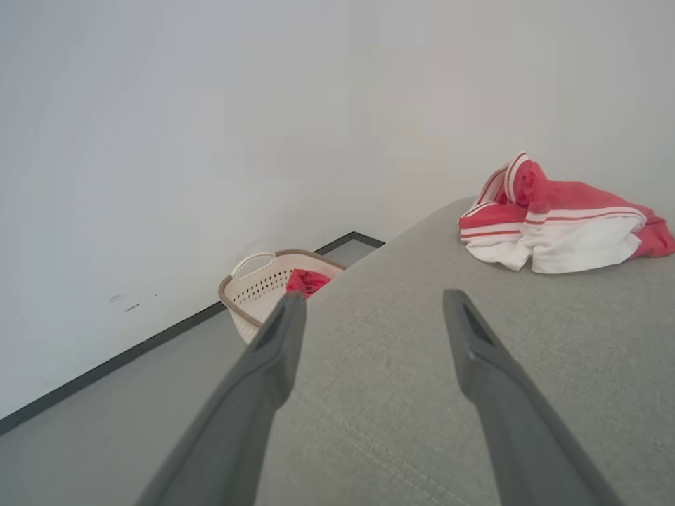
(1) Quick one: the point at (370,419) or the point at (235,115), which is farther out from the camera?
A) the point at (370,419) B) the point at (235,115)
Solution: B
(2) Quick one: the point at (608,211) or the point at (152,50), which is farther out from the camera?
A) the point at (608,211) B) the point at (152,50)
Solution: B
(3) Quick one: the point at (611,370) or the point at (432,154), which is farther out from the camera?
A) the point at (611,370) B) the point at (432,154)
Solution: B
(4) How much distance separates the camera from the point at (143,197)?
A) 27.7 in B) 13.3 in C) 6.4 in
Solution: A
